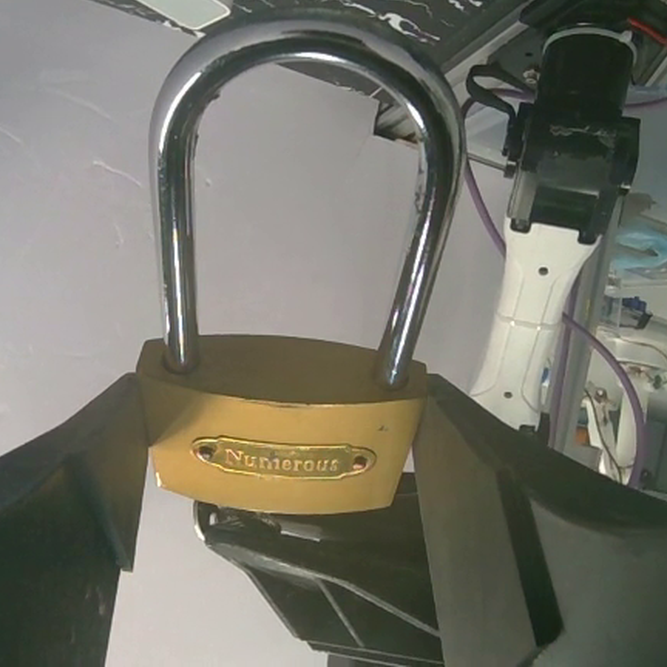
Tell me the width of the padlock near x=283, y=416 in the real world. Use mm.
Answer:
approximately 49 mm
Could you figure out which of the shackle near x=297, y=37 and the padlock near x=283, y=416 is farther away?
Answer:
the padlock
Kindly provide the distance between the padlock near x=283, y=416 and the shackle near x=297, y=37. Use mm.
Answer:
approximately 66 mm
